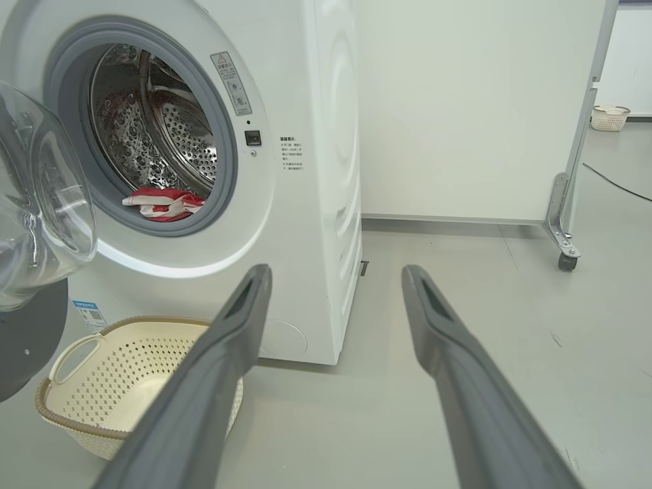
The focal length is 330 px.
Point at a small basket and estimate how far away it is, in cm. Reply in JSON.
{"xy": [95, 401], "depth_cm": 59.5}
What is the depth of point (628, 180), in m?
1.488
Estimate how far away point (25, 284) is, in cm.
35.8
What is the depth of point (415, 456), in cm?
53.0
